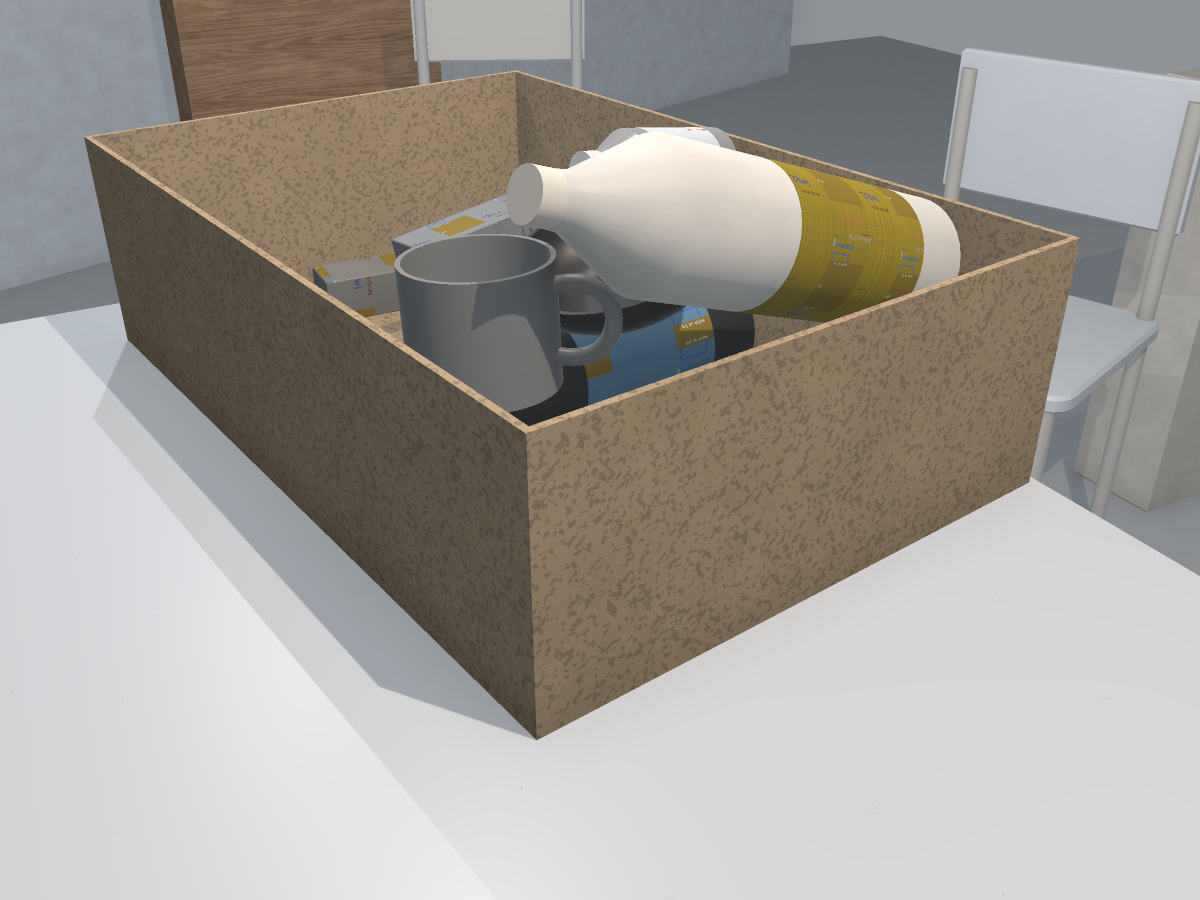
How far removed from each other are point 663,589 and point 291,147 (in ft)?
1.991

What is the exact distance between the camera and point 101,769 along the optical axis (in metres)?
0.554

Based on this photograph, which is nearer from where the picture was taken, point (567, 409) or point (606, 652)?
point (606, 652)

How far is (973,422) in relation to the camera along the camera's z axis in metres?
0.708

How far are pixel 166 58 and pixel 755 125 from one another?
245.8 cm

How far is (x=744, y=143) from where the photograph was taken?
89.4cm

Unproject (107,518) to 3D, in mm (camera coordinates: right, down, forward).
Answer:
(-312, 43, 744)

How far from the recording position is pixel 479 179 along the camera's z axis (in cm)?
113.1

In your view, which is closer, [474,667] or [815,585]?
[474,667]

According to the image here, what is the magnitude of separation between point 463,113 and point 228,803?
0.733m

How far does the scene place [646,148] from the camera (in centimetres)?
59.6

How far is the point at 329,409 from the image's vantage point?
65.9 centimetres

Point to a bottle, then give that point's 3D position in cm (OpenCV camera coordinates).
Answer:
[736, 229], at (7.1, -11.4, 60.6)

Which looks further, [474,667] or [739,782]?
[474,667]

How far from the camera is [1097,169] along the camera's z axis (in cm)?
195.2

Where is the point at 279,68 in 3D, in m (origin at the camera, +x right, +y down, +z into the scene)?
(-0.881, -1.049, 3.226)

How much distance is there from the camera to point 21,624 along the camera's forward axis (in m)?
0.650

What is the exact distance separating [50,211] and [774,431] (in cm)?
329.4
